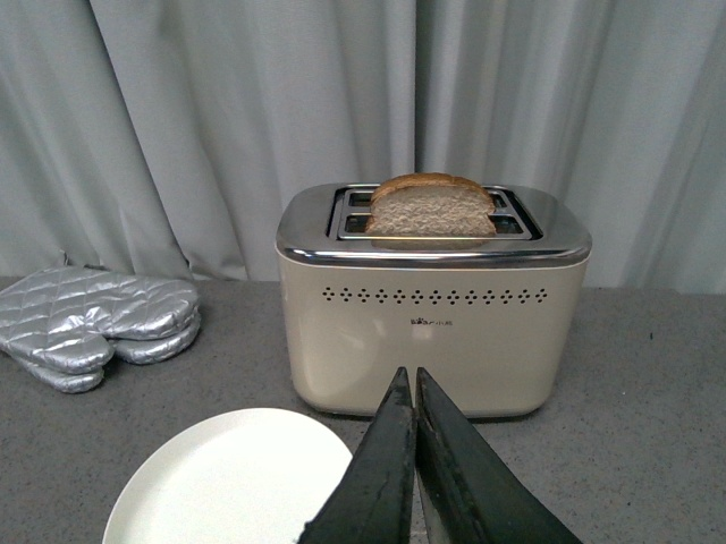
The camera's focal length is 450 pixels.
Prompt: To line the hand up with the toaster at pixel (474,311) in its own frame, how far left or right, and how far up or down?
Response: 7.8 centimeters to the right and 12.9 centimeters down

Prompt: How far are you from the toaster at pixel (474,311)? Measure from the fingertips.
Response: roughly 26.2 centimeters

